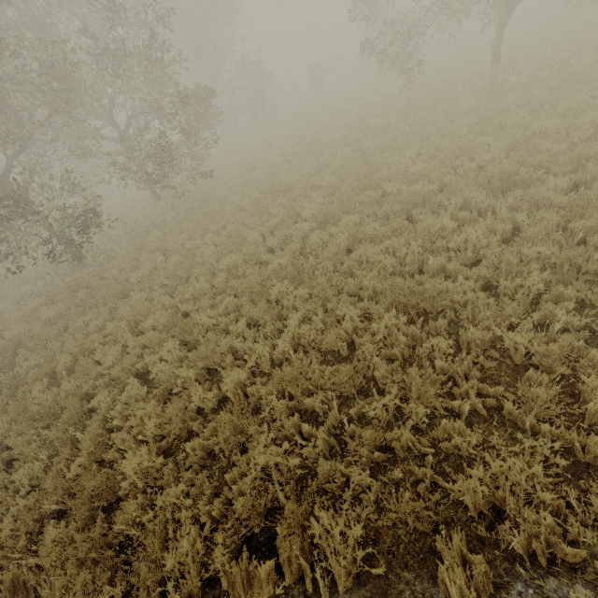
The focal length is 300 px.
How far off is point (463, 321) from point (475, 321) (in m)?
0.15

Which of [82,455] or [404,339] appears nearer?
[404,339]

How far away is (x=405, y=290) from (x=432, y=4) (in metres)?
16.4

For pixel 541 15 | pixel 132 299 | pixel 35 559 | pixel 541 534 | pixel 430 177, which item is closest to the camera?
pixel 541 534

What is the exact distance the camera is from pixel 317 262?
7348 millimetres

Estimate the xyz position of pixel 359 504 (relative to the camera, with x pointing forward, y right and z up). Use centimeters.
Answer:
(361, 73, -248)

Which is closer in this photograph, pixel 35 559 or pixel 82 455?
pixel 35 559

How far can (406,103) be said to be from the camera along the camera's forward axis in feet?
47.6

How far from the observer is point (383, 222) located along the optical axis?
7.96 meters

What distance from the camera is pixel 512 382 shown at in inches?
158

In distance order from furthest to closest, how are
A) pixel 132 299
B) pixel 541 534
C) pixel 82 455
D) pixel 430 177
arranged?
pixel 132 299
pixel 430 177
pixel 82 455
pixel 541 534

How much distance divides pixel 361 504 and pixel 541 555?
1.66m

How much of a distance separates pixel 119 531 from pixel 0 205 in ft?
32.4

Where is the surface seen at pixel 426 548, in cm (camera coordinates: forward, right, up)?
(310, 132, -259)

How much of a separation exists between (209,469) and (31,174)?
14646 mm

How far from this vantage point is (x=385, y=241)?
6570 mm

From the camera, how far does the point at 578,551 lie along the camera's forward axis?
8.41ft

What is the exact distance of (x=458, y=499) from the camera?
3.32 m

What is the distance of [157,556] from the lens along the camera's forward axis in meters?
3.67

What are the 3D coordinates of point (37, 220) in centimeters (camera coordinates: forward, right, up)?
(941, -822, 248)

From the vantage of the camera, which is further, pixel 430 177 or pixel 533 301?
pixel 430 177

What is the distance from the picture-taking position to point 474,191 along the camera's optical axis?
6.86 meters

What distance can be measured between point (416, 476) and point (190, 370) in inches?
160
